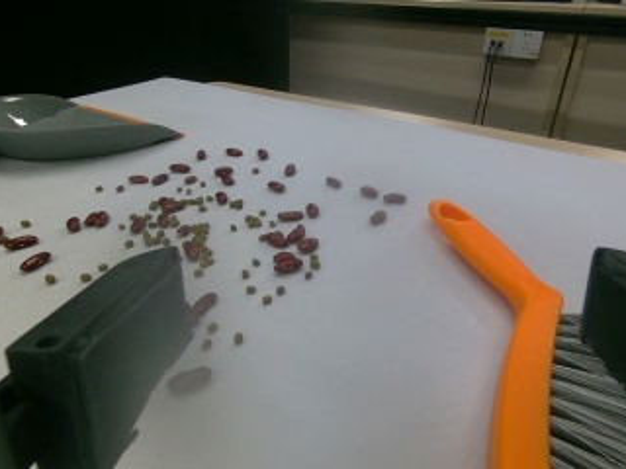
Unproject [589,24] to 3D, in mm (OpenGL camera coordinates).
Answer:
(792, 602, -1150)

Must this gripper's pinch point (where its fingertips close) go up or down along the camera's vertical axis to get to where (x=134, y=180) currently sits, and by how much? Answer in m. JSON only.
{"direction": "up", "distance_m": 0.048}

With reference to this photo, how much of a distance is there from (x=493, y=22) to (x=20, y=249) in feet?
4.67

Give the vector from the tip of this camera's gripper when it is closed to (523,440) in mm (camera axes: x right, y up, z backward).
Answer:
(50, -59, -18)

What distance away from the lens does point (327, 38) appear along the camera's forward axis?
160.4cm

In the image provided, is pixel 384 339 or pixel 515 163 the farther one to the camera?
pixel 515 163

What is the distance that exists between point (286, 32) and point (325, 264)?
1.47 metres

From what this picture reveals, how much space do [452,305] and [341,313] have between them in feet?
0.18

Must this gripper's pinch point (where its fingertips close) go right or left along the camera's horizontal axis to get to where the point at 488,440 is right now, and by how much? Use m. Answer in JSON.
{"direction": "right", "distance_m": 0.044}

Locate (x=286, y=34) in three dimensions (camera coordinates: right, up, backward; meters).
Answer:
(-0.090, 0.709, -1.507)

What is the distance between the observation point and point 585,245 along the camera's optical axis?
24.7 cm

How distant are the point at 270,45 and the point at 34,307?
1.40 meters

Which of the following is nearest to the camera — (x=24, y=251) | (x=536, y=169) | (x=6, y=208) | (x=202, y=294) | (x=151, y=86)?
(x=202, y=294)

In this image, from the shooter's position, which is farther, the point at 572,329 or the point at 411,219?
the point at 411,219

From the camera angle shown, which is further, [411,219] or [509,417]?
[411,219]

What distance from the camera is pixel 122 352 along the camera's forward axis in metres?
0.07

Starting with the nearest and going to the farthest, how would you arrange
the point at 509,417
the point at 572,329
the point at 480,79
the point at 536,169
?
the point at 509,417, the point at 572,329, the point at 536,169, the point at 480,79

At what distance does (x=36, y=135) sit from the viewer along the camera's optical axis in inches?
14.15

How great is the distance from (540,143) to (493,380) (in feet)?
1.23

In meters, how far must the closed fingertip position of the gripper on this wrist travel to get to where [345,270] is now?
0.12

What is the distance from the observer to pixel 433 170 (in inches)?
13.67

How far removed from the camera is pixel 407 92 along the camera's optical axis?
152.6 cm

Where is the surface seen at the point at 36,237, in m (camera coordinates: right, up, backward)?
(-0.167, -0.002, -0.270)

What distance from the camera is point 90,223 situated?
0.933ft

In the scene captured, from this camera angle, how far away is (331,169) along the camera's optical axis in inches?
13.99

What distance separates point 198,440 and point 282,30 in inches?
60.42

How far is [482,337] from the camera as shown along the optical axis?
18.6 centimetres
